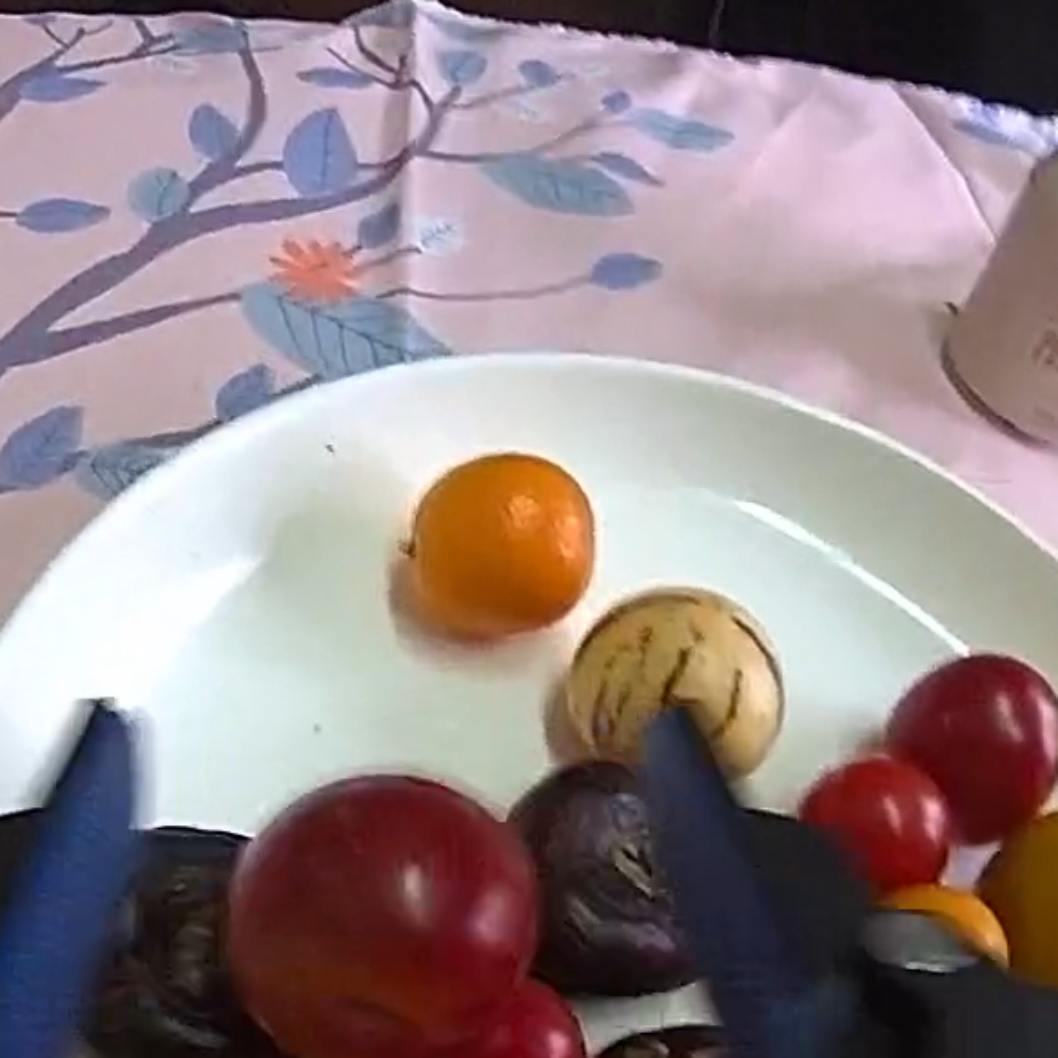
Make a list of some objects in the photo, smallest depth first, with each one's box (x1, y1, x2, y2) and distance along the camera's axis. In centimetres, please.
- dark brown chestnut: [510, 760, 697, 996], 16.0 cm
- red cherry tomato: [798, 753, 953, 900], 17.3 cm
- beige striped round fruit: [563, 588, 784, 777], 18.6 cm

